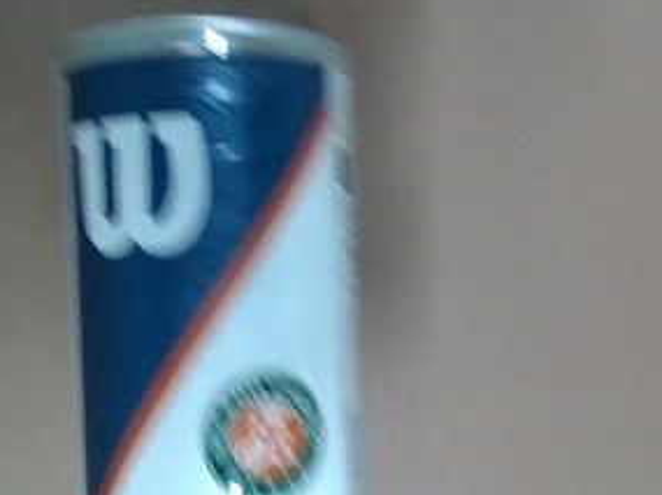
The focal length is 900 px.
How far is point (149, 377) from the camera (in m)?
0.185
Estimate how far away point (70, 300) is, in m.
0.260
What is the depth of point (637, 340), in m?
0.299
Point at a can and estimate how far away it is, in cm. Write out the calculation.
Pixel: (224, 445)
Endpoints: (85, 431), (356, 422)
Span in pixels = sqrt((356 - 85)^2 + (431 - 422)^2) = 271 px
True span: about 5.9 cm
Distance = focal length * true span / span in pixels = 900 * 5.9 / 271 = 19.6 cm
